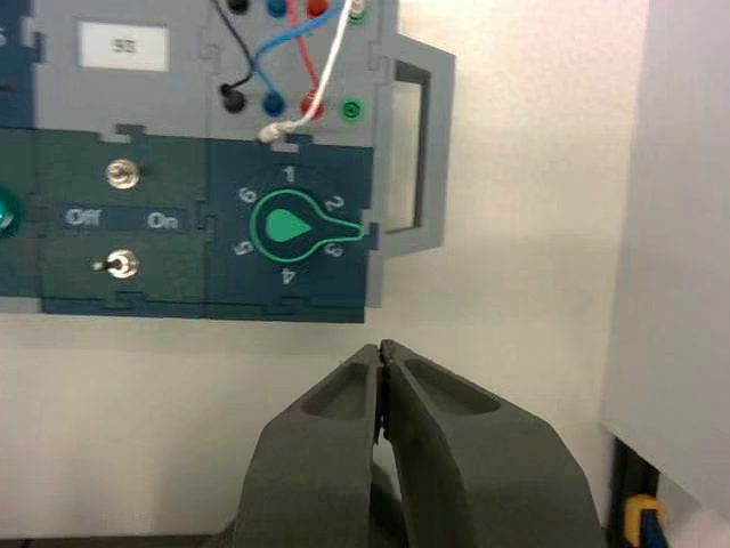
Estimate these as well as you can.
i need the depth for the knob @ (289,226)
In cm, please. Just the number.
27.5
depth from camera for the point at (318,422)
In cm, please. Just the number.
8.5
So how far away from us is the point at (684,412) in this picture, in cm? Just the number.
33.7
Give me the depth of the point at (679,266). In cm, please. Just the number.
34.9
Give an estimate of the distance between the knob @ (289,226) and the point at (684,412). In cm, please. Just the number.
29.6
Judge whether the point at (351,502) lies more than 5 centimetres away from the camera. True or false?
true
